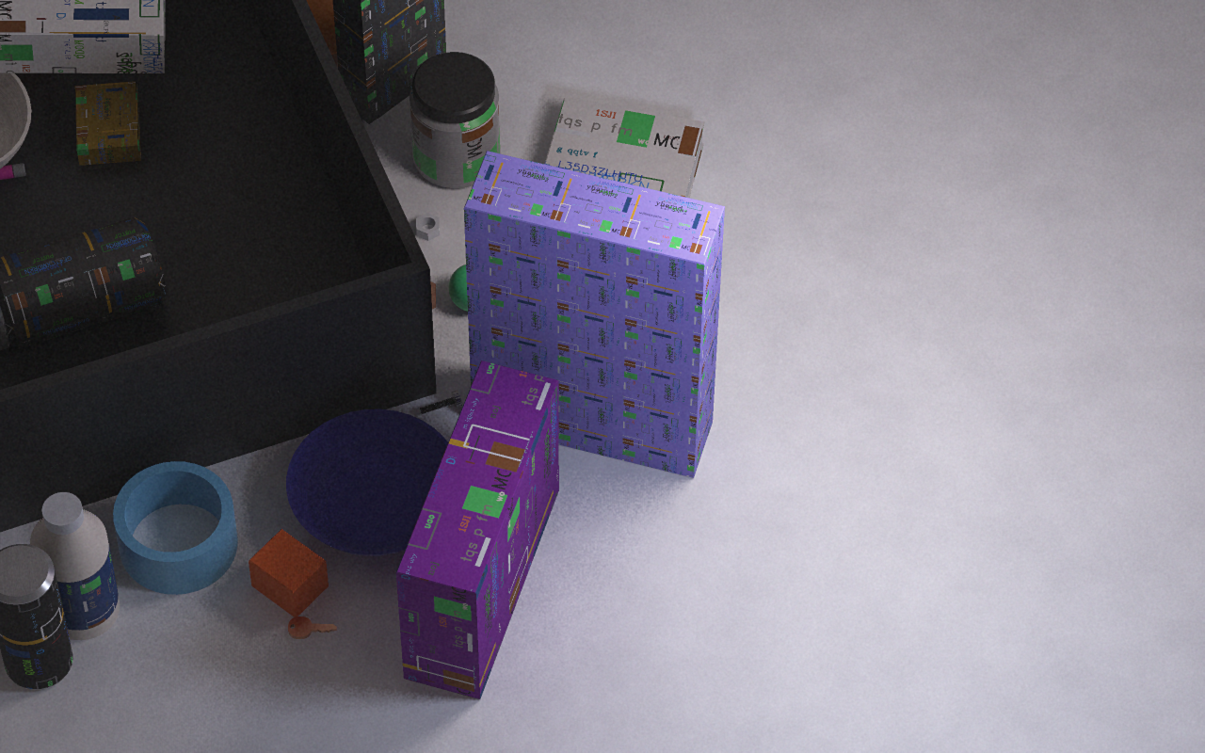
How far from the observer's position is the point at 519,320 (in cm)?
285.7

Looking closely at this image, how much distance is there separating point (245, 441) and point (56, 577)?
0.25m

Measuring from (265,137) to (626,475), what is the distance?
46.2 centimetres

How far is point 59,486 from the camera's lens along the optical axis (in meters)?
2.91

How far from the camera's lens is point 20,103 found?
10.241ft

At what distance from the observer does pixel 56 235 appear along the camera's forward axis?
10.163ft

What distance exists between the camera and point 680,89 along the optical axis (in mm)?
3198

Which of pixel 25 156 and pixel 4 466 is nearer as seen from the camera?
pixel 4 466

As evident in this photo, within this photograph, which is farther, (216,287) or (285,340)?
(216,287)

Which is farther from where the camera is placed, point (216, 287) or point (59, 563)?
point (216, 287)

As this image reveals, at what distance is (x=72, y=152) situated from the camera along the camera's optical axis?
10.333 feet

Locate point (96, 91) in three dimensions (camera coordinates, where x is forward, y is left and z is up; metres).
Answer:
(3.159, 0.434, 0.244)

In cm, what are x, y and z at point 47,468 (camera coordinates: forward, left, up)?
(288.7, 43.5, -7.2)

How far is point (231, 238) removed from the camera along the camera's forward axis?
3.10 meters

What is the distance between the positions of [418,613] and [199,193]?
0.53m

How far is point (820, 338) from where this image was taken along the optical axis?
3.05 meters

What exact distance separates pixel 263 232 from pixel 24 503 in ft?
1.11
